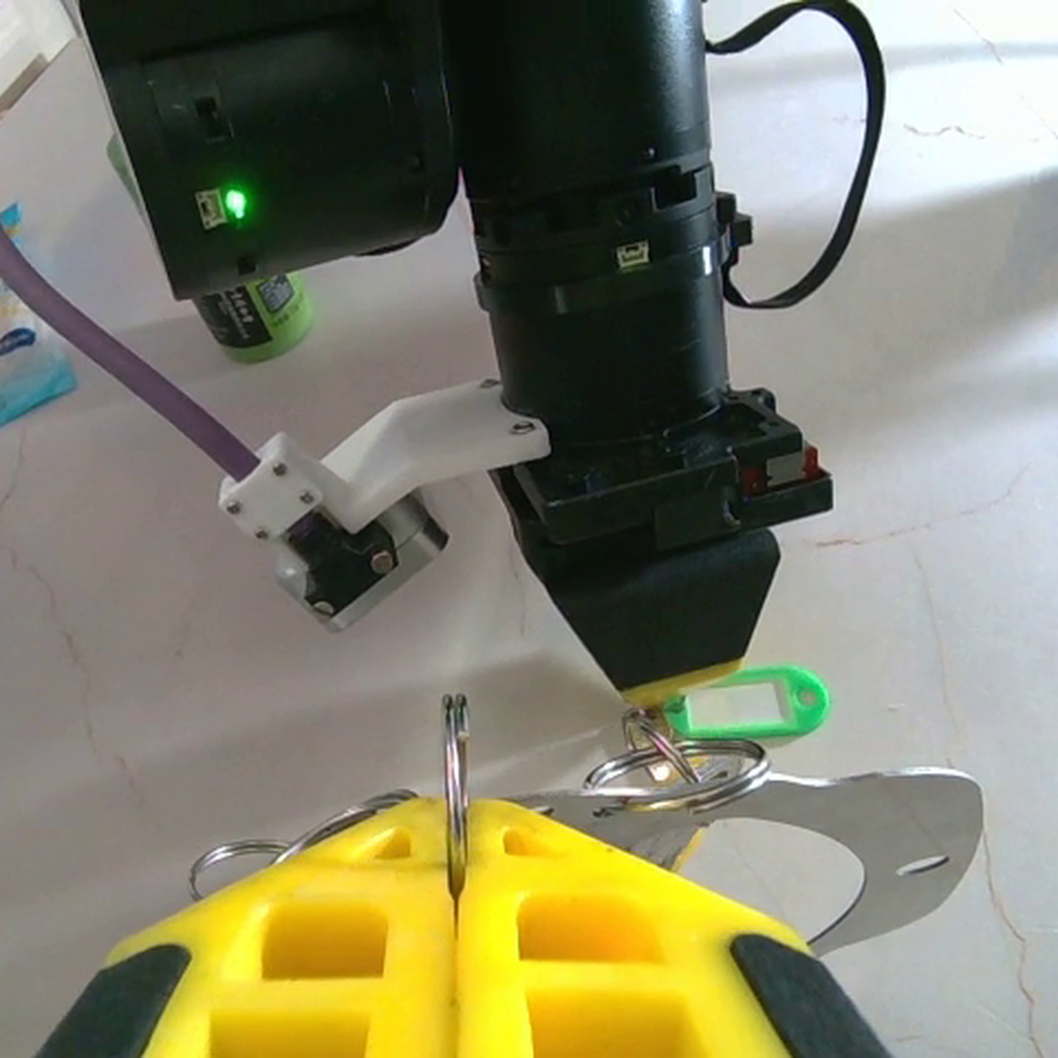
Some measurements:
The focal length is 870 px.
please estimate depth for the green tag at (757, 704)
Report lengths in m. 0.267
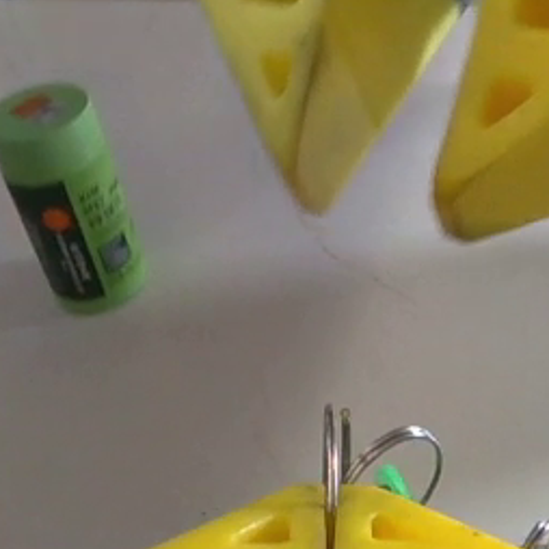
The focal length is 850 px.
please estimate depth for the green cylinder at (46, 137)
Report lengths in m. 0.369
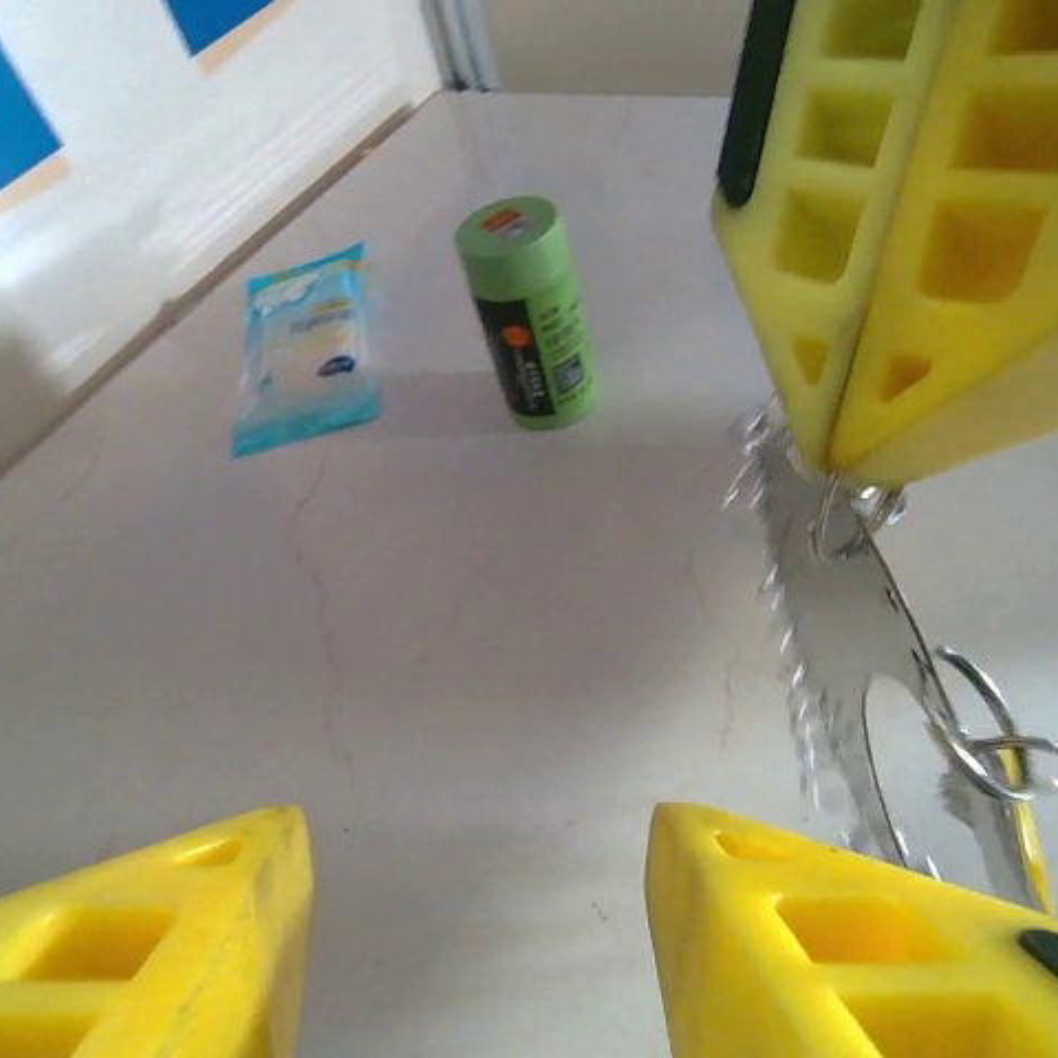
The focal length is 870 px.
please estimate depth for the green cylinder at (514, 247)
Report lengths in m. 0.380
